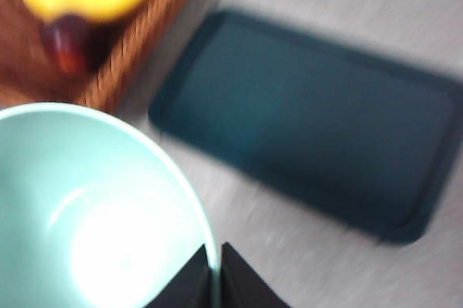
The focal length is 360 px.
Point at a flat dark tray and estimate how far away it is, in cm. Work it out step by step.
Pixel: (312, 115)
Edges: (179, 57), (449, 173)
Apparent size = sqrt((449 - 179)^2 + (173 - 57)^2) = 294 px
Real size: about 26.5 cm
Distance from the camera = focal length * real size / apparent size = 360 * 26.5 / 294 = 32.4 cm
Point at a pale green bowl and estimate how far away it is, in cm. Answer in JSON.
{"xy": [73, 234], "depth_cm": 17.2}
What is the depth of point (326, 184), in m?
0.303
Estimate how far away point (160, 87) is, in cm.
36.3
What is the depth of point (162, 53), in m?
0.382
